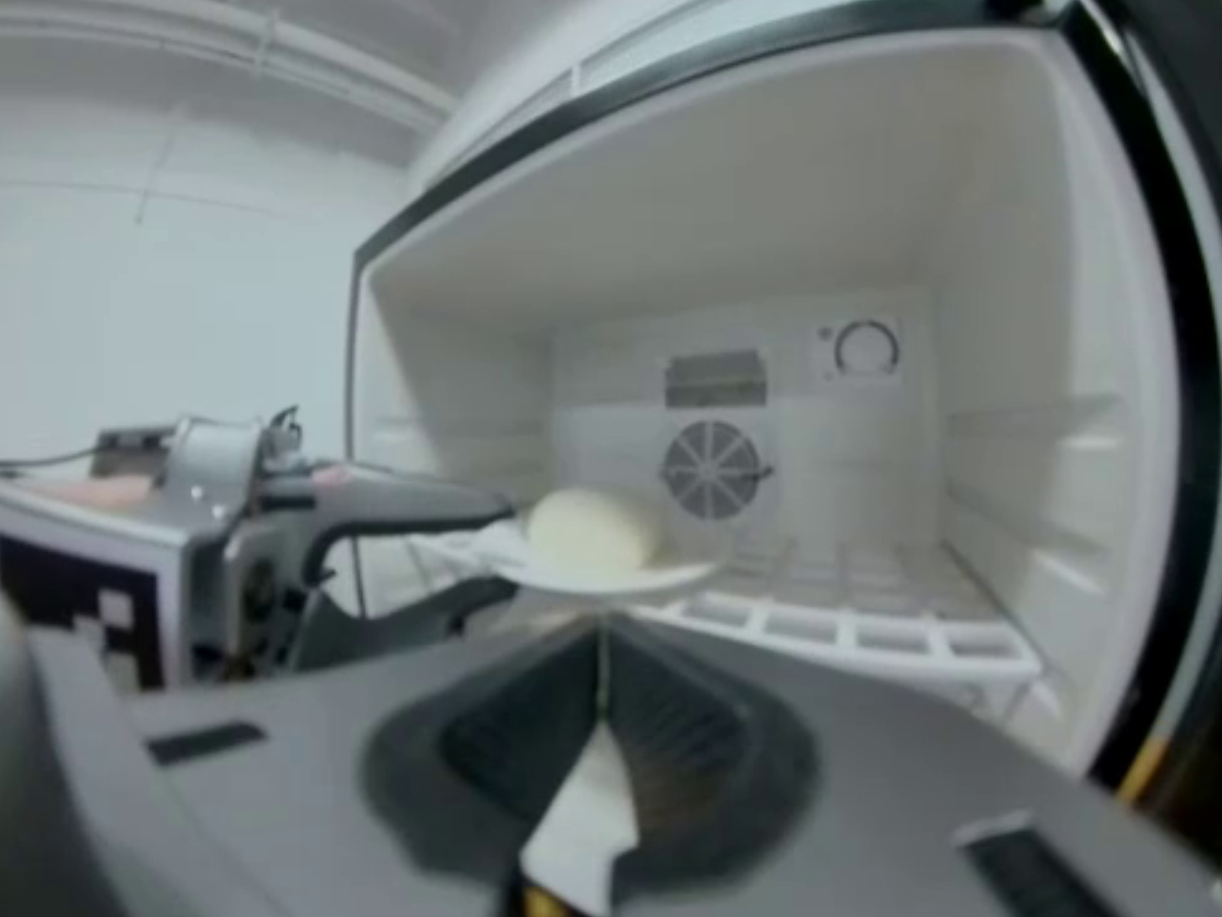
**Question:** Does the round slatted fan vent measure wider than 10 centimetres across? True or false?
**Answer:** false

